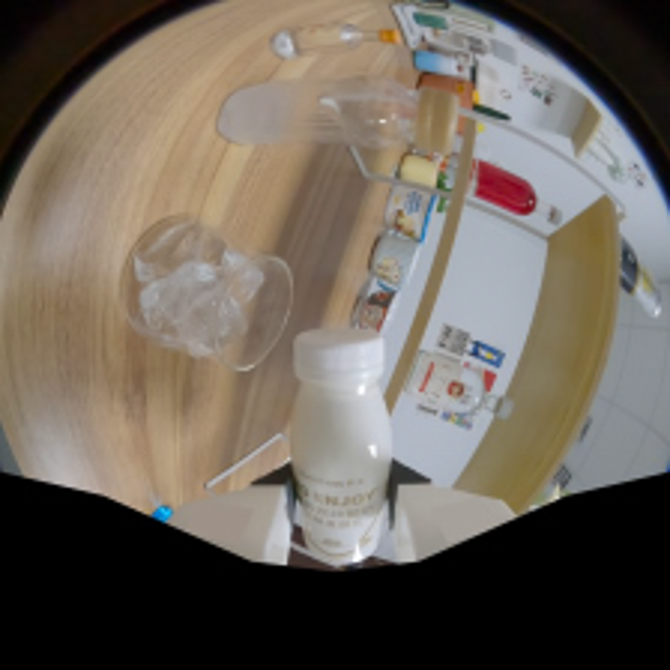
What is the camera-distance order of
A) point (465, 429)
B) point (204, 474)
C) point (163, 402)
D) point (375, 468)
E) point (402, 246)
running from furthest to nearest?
point (465, 429)
point (402, 246)
point (204, 474)
point (163, 402)
point (375, 468)

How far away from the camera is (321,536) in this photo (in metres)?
0.104

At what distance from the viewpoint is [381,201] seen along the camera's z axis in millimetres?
503

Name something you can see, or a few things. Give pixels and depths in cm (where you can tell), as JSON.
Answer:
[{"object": "wooden table", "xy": [106, 180]}, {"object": "thin white stick", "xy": [243, 462], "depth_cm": 34.2}, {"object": "clear plastic cup", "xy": [201, 291]}, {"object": "white milk bottle", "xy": [342, 411], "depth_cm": 9.3}]

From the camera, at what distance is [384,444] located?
0.329 feet

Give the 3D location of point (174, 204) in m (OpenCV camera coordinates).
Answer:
(-0.100, -0.082, 0.124)

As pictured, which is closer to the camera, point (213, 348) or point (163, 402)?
point (213, 348)

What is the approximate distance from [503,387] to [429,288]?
2076 mm

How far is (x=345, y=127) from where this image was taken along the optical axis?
9.7 centimetres

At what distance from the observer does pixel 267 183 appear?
0.194 m

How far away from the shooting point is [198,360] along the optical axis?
7.97 inches

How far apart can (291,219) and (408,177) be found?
0.447 m

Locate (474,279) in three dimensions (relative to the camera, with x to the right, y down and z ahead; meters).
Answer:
(1.064, -0.439, 1.771)

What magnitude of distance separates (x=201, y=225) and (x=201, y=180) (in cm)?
4.1

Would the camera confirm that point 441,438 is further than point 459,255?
Yes

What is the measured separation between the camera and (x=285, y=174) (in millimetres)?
208

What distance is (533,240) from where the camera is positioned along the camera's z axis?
1539 mm

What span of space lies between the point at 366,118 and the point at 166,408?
0.240 meters
